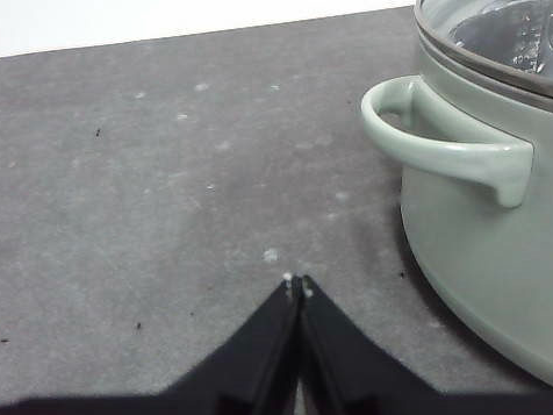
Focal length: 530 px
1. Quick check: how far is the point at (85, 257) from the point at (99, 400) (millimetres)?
The estimated distance from the point at (99, 400) to the point at (85, 257) is 307 mm.
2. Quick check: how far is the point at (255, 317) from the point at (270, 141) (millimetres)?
The estimated distance from the point at (270, 141) to the point at (255, 317) is 350 mm.
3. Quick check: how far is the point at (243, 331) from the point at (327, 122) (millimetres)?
The estimated distance from the point at (327, 122) to the point at (243, 331) is 380 mm.
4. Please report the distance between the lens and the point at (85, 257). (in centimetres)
In this image, the depth of the point at (85, 257) is roughly 34.7 cm.
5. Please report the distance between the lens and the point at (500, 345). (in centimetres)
The distance between the lens and the point at (500, 345) is 23.0 cm.
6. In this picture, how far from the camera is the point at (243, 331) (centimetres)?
Measured from the camera, the point at (243, 331) is 10.0 cm away.
